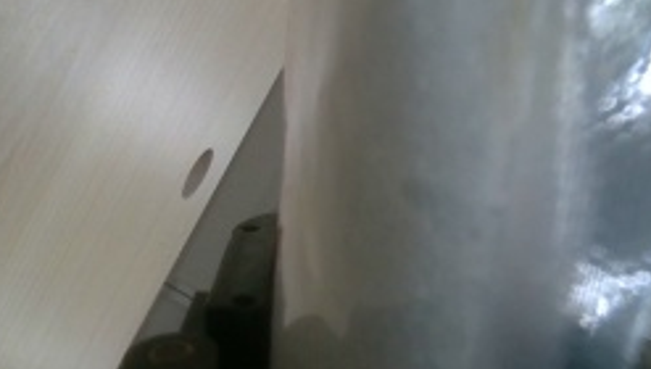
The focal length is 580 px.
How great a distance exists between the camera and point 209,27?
0.391m

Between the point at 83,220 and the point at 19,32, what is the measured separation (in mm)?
163

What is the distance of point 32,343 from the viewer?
38.0cm

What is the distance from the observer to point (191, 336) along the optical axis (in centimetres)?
7.5

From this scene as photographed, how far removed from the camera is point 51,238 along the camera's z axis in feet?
1.069

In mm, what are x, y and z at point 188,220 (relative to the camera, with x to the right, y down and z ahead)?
(-145, 38, 603)

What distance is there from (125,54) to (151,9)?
0.027m

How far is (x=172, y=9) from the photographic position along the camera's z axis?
32.8 cm

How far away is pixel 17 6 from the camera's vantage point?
20.8 centimetres

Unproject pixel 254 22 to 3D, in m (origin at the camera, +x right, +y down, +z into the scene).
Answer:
(-0.058, -0.131, 0.473)

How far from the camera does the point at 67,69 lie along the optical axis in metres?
0.259

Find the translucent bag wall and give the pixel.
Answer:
(441,233)

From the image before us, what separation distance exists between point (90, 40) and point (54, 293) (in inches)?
7.35

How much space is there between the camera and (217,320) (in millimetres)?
80
